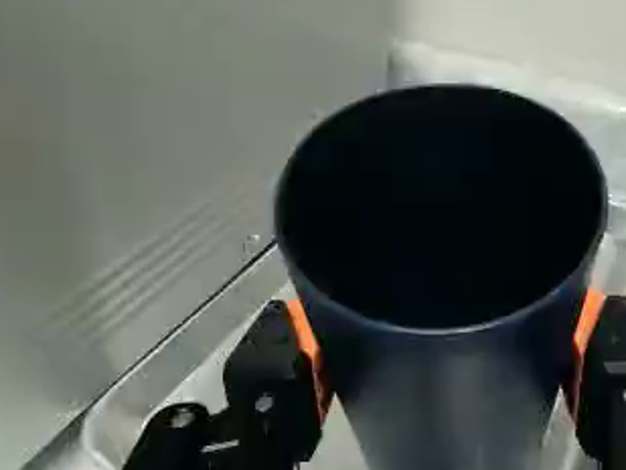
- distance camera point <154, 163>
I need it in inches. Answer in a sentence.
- The camera is separated from point <154, 163> by 10.7 in.
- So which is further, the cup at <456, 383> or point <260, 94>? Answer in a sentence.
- Comparing how far the cup at <456, 383> and point <260, 94> are from the camera, the farther is point <260, 94>.
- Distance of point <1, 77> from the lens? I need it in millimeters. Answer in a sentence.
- Along the camera's viewing axis, point <1, 77> is 207 mm out.
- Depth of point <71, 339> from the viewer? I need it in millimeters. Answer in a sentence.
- The estimated depth of point <71, 339> from the camera is 278 mm.
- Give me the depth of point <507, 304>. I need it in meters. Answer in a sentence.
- From the viewpoint of this photo, point <507, 304> is 0.178 m away.
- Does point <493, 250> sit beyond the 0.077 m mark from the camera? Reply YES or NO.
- YES.
